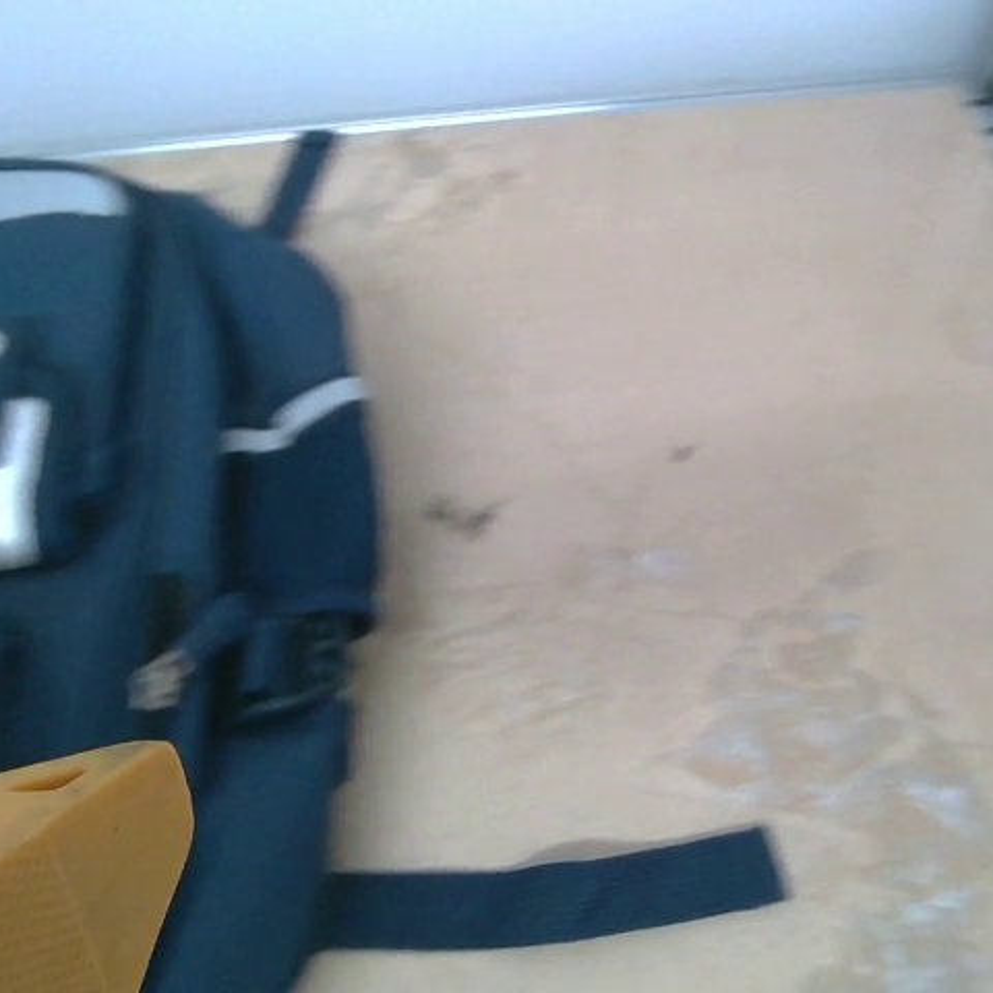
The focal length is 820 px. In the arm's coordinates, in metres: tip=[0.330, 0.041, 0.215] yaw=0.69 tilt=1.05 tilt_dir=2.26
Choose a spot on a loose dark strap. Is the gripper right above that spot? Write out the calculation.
Loose dark strap: at (557, 888)
Going straight down, the gripper lands at: (603, 940)
Gap right in the picture ≈ -0.016 m
Gap up in the picture ≈ 0.016 m
Picture right, in the arm's axes = (cos(yaw), sin(yaw)) = (cos(0.69), sin(0.69)) = (0.771, 0.637)
Picture up, in the arm's axes = (-sin(yaw), cos(yaw)) = (-0.637, 0.771)
Move = gap right × picture right + gap up × picture up = -0.016 × (0.771, 0.637) + 0.016 × (-0.637, 0.771) = (-0.023, 0.002) m
Goal = tip + move = (0.330, 0.041) + (-0.023, 0.002) = (0.307, 0.043) m
Length of the move = √((-0.023)² + 0.002²) = 0.023 m
Lined up (within 0.02 m)? 0.023 ≥ 0.02, so no
